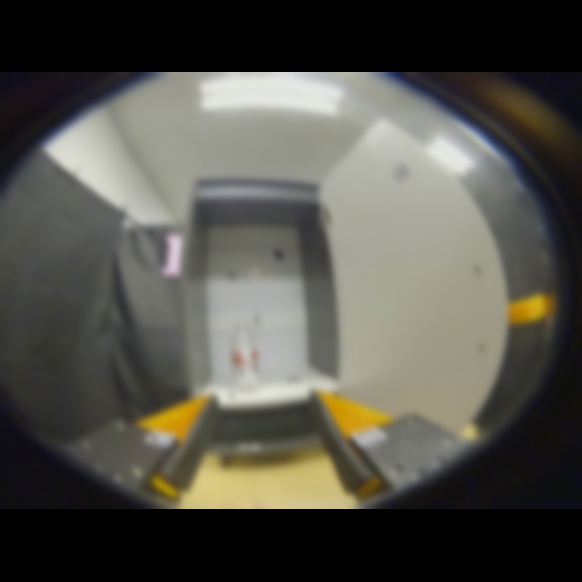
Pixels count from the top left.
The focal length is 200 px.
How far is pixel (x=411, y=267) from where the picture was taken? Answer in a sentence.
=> It's roughly 27.1 centimetres from the lens.
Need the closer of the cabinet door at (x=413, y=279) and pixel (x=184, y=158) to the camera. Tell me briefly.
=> the cabinet door at (x=413, y=279)
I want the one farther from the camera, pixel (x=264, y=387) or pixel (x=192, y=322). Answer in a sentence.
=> That's pixel (x=264, y=387).
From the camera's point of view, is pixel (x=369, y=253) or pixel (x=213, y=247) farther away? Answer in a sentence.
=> That's pixel (x=213, y=247).
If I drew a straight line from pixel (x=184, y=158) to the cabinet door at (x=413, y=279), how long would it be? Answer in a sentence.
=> It comes to 241.6 centimetres.
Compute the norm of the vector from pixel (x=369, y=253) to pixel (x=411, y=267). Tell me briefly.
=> Roughly 11.3 centimetres.
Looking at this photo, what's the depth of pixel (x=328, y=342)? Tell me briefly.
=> About 55.6 centimetres from the camera.
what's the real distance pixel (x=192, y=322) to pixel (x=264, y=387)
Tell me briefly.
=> Close to 28.5 centimetres.
